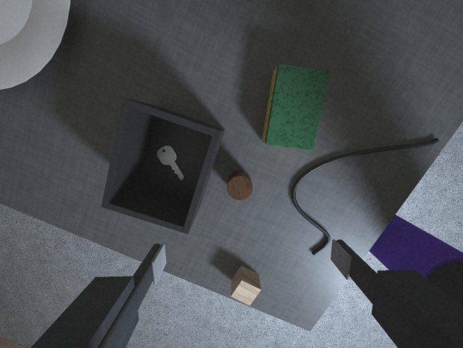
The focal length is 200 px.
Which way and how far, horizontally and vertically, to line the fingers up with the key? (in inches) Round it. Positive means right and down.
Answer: (-3, -1)
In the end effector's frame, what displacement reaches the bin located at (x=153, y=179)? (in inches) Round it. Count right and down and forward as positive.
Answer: (-4, +0, +6)
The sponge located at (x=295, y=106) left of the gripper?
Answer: No
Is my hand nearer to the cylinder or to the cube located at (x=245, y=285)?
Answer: cylinder
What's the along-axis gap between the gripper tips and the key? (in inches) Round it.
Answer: 6
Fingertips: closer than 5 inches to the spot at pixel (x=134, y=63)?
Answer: No
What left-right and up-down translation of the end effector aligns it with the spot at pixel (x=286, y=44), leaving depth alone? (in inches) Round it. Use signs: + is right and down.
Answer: (+2, -7)
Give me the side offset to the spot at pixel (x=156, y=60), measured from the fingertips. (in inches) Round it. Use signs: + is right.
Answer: -4
